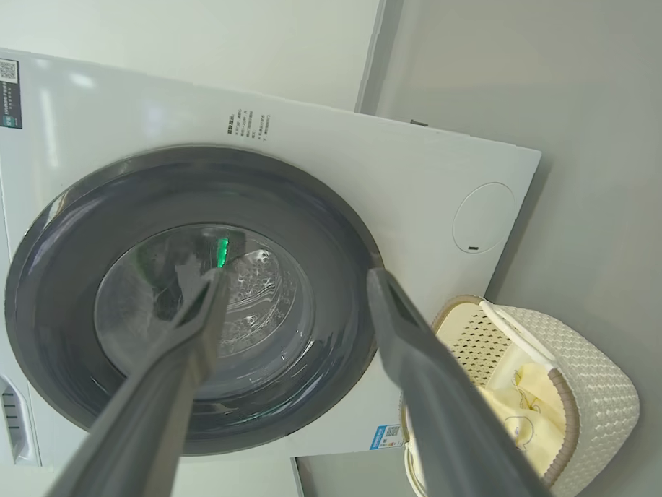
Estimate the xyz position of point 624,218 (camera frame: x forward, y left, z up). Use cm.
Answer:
(46.5, -34.9, 3.5)

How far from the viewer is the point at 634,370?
0.428m

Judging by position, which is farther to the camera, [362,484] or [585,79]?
[362,484]

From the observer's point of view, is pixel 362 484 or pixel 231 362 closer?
pixel 231 362

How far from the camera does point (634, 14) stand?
0.483 meters

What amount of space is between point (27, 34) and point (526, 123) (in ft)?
3.572

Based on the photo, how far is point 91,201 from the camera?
0.335 meters

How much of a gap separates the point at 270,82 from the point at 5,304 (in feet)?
2.717

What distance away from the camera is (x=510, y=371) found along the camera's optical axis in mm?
556

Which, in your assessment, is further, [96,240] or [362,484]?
[362,484]

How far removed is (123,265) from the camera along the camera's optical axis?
417 mm

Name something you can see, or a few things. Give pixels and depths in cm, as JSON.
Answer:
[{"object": "basket", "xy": [603, 399], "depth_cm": 36.5}]

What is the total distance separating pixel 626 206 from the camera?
18.34 inches

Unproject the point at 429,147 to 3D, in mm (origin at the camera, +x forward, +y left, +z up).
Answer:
(476, -122, 127)

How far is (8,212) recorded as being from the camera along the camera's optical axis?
348 millimetres

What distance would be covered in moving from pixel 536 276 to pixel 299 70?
0.772 m

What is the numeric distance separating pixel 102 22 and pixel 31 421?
883mm

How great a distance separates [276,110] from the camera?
1.324 ft
